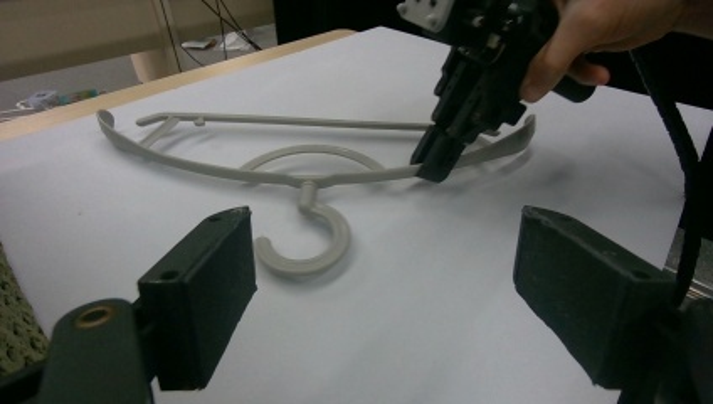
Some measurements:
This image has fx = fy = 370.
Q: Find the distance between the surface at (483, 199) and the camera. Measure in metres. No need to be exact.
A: It's roughly 0.31 metres from the lens.
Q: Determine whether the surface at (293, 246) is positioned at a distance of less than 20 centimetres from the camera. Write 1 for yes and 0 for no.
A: 0
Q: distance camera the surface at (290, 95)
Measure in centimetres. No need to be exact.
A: 44 centimetres from the camera.
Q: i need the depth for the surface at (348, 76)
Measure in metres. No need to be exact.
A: Estimated at 0.49 metres.
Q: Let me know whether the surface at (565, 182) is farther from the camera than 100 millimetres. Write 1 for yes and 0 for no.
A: 1
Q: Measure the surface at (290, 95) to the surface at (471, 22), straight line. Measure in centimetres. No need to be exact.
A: About 27 centimetres apart.
